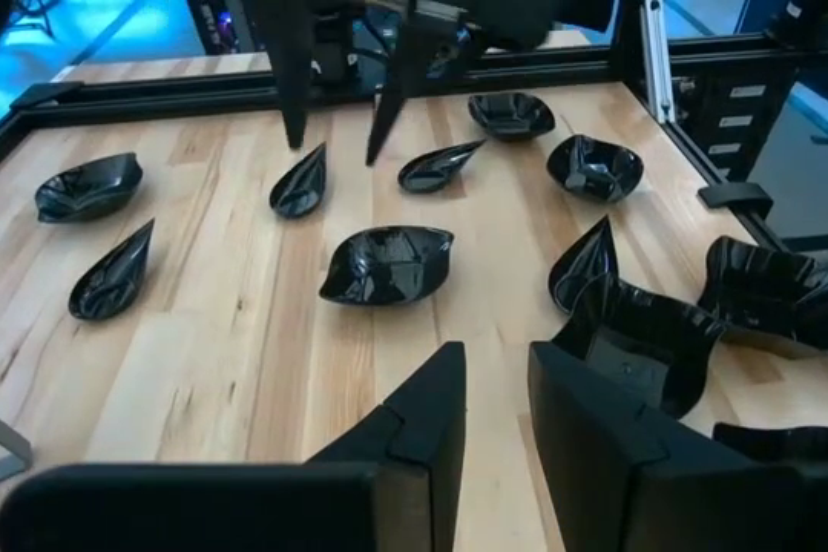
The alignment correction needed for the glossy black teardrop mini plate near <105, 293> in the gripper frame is 277 mm to the left and 82 mm down.
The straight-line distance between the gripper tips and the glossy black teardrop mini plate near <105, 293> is 383 mm.
